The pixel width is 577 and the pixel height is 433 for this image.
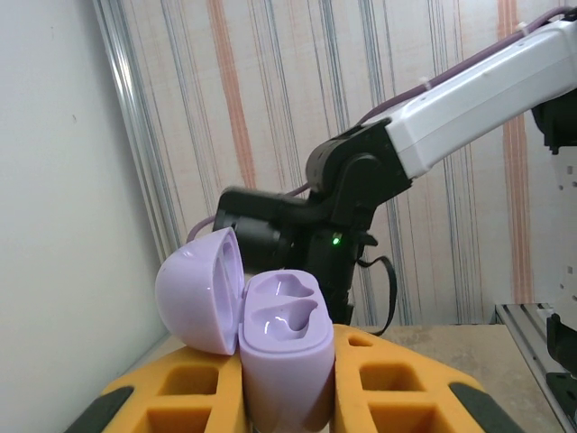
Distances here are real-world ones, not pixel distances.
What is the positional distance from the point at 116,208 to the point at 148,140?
180 millimetres

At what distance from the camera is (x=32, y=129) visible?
66.5 centimetres

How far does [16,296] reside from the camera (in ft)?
1.99

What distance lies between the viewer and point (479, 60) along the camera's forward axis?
11.93 inches

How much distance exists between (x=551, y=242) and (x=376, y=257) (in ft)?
1.06

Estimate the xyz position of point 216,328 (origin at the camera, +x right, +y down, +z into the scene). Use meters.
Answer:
(-0.014, 0.022, 0.070)

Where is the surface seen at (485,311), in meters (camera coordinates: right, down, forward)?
(0.411, 0.196, 0.720)

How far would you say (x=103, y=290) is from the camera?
78.1 cm

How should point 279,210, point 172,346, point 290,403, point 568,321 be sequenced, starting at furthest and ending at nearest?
point 172,346 → point 568,321 → point 279,210 → point 290,403

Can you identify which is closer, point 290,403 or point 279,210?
point 290,403

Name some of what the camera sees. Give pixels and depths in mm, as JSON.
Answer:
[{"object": "purple charging case", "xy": [284, 346], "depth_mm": 68}]

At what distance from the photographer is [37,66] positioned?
2.251 feet

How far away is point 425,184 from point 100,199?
704 millimetres

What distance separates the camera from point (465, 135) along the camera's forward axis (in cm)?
28.5

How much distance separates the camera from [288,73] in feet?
2.37

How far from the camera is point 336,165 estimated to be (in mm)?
266

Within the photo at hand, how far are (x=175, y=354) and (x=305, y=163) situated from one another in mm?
700

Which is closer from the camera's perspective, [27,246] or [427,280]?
[27,246]
